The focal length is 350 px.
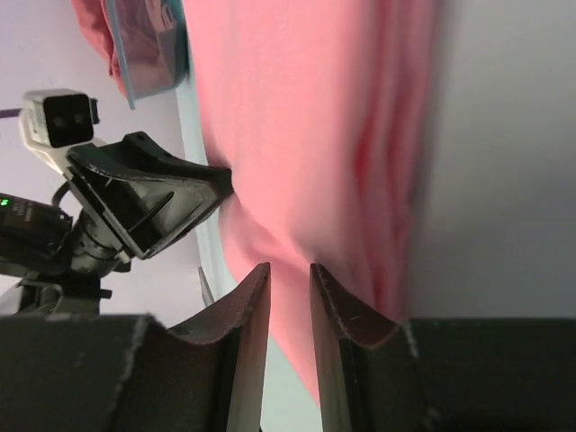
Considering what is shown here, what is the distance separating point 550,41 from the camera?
0.239 ft

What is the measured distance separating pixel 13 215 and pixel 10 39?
52.6 centimetres

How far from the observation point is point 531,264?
84mm

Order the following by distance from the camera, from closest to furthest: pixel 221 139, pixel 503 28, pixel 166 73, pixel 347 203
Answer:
pixel 503 28 < pixel 347 203 < pixel 221 139 < pixel 166 73

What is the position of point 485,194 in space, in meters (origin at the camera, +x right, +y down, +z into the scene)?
(0.052, -0.005, 0.092)

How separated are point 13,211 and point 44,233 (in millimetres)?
28

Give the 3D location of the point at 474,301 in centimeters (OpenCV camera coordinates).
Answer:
(5.3, 2.5, 10.1)

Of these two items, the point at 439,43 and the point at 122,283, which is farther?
the point at 122,283

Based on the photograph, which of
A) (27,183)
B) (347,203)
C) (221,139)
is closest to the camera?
(347,203)

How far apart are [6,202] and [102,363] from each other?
328 mm

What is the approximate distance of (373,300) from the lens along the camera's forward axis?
136mm

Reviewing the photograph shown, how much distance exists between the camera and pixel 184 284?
89.2cm

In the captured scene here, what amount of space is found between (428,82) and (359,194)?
0.047 m

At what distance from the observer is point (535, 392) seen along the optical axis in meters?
0.035

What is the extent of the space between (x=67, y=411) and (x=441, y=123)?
104 mm

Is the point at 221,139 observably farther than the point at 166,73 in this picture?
No

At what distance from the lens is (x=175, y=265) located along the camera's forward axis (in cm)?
86.5

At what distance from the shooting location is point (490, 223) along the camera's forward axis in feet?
0.303

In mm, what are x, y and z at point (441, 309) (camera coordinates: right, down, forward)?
(49, 31, 113)

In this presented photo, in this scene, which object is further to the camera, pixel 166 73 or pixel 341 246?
pixel 166 73

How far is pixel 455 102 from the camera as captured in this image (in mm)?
95

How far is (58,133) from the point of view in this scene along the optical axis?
0.276 metres
